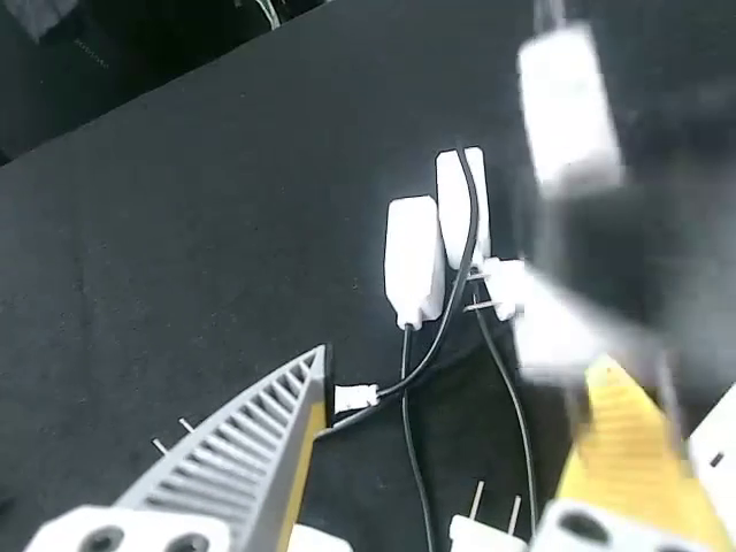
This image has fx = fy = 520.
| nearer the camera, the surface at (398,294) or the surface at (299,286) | the surface at (398,294) |
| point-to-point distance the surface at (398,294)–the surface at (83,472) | 162 mm |
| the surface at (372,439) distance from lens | 212 mm |
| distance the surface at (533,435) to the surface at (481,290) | 66 mm |
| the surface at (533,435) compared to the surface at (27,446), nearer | the surface at (533,435) |
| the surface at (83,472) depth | 235 mm |
